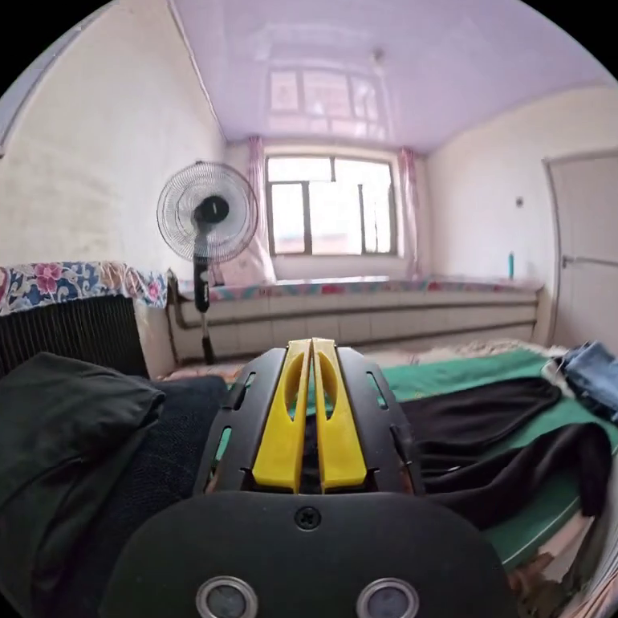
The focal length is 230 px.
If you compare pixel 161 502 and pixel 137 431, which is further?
pixel 137 431

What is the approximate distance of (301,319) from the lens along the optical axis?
6.441 ft

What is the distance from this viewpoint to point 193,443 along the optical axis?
32.2cm

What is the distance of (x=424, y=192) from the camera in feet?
14.26

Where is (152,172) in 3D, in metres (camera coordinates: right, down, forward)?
(-1.310, -1.213, 1.481)

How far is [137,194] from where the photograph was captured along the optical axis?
1.32 metres

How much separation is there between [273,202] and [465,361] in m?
4.08

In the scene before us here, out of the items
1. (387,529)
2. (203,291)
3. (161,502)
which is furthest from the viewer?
(203,291)

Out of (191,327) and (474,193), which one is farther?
(474,193)

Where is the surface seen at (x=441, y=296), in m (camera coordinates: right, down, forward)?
(1.400, -0.173, 2.164)

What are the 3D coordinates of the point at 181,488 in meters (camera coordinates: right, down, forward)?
(-0.195, 0.255, 0.232)

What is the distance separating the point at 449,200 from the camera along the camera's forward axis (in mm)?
3923

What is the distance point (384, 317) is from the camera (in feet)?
6.84

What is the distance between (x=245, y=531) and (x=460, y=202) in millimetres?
5212

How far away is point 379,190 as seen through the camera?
439.9cm

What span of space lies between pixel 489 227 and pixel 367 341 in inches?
133.62

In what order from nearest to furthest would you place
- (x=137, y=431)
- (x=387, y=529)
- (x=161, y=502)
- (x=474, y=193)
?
(x=387, y=529) < (x=161, y=502) < (x=137, y=431) < (x=474, y=193)

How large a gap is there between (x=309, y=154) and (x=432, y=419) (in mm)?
4895

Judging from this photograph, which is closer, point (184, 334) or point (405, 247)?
point (184, 334)

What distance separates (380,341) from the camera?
2.12 m

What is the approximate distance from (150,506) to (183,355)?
1925 mm

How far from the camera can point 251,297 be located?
1.87m

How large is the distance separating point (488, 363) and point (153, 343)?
7.370 ft
